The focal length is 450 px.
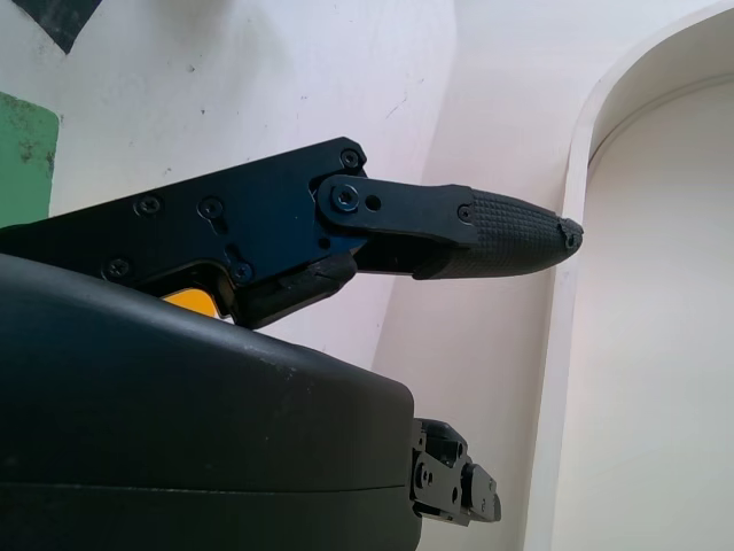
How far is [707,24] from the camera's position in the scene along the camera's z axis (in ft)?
2.85

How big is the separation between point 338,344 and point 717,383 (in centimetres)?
64.8

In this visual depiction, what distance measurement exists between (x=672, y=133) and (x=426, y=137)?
24.19 inches

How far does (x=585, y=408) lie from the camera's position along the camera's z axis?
789 mm

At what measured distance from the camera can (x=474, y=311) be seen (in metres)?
0.83

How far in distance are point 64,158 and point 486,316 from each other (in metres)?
0.72

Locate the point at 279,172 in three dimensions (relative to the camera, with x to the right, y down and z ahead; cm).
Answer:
(-1.9, -2.0, 8.8)

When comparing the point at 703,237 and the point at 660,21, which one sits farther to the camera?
the point at 660,21

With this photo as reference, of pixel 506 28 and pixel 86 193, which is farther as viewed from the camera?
pixel 506 28

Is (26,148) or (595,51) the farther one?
(595,51)

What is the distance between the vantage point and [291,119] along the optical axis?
38.2 cm

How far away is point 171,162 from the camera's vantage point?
261 mm

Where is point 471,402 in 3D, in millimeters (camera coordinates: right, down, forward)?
(165, 218, 781)

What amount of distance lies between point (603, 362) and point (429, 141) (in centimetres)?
52.1

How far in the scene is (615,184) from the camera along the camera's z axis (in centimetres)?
100.1

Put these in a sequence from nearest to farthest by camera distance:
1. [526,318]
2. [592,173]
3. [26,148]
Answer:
[26,148], [526,318], [592,173]

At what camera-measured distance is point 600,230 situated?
953 mm

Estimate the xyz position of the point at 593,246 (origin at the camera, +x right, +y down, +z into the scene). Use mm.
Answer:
(454, -64, 939)

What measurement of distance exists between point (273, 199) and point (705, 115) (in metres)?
1.24

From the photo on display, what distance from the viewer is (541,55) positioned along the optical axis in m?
1.10

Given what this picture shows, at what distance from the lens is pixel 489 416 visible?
0.77 metres

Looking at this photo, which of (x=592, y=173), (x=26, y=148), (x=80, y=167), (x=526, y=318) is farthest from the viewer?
(x=592, y=173)

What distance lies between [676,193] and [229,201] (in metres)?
1.09
